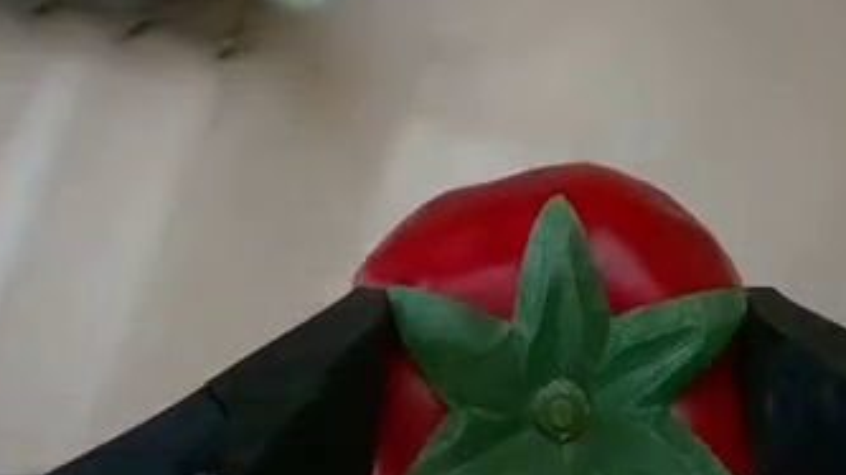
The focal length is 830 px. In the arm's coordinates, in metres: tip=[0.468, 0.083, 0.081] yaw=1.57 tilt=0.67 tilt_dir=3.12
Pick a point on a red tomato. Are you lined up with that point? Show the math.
Red tomato: pixel (550, 379)
Where the gripper would land, going straight down: (571, 321)
Gap right in the picture ≈ -0.004 m
Gap up in the picture ≈ -0.009 m
Picture right, in the arm's axes = (cos(yaw), sin(yaw)) = (cos(1.57), sin(1.57)) = (0.001, 1.000)
Picture up, in the arm's axes = (-sin(yaw), cos(yaw)) = (-1.000, 0.001)
Move = gap right * picture right + gap up * picture up = -0.004 * (0.001, 1.000) + (-0.009) * (-1.000, 0.001) = (0.009, -0.004) m
Goal = tip + move = (0.468, 0.083) + (0.009, -0.004) = (0.477, 0.079) m
Distance to move = sqrt(0.009^2 + (-0.004)^2) = 0.010 m
Lined up (within 0.02 m)? 0.010 < 0.02, so yes
